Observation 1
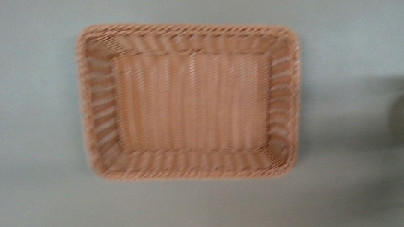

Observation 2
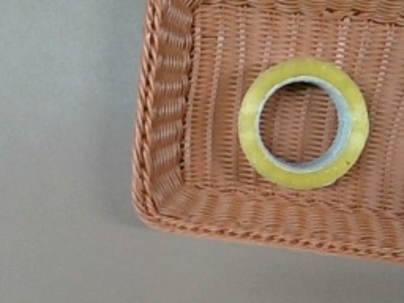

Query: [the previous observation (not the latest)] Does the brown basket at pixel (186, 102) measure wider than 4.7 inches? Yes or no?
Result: Yes.
